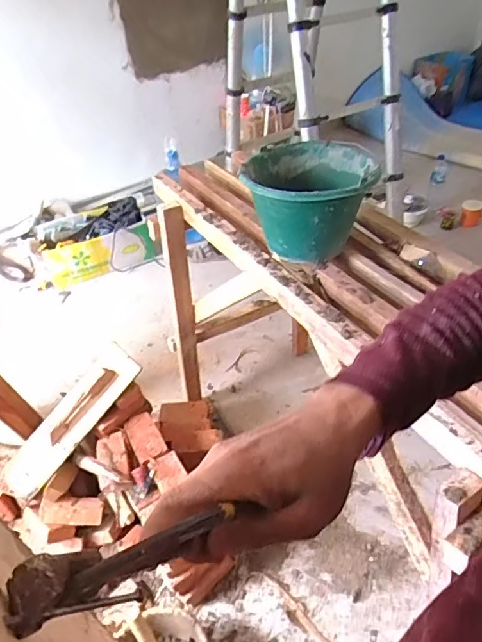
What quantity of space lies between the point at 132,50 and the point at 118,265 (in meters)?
1.139

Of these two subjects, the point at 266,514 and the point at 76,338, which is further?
the point at 76,338

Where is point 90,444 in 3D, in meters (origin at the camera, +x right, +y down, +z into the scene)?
(-0.442, 0.363, 1.419)

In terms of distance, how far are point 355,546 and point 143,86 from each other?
8.017ft

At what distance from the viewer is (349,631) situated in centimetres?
120.8

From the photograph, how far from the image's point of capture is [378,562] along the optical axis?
1.310 m

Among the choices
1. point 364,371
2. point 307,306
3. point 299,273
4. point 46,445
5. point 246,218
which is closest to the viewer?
point 364,371

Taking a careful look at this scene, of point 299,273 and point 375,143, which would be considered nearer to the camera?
point 299,273

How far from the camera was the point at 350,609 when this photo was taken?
1241mm

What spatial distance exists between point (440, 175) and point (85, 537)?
244.9cm

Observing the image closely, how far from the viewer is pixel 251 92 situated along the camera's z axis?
2540 mm

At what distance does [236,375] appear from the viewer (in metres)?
1.926

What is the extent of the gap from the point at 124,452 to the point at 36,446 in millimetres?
247

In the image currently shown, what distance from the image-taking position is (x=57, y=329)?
226.8cm

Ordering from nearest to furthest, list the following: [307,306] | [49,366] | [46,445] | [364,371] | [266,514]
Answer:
[266,514] → [364,371] → [307,306] → [46,445] → [49,366]

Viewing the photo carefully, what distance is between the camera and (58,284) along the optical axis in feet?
8.067

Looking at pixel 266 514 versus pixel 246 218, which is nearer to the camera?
pixel 266 514

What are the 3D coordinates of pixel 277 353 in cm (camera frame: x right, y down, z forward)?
(15.1, 13.5, 201.4)

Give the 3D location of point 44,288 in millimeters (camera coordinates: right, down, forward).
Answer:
(-967, -159, 2383)

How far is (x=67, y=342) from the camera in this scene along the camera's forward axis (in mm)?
2232

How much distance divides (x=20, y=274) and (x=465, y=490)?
239.1 centimetres

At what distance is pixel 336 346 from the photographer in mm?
870

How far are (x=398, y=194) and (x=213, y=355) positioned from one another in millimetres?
1013
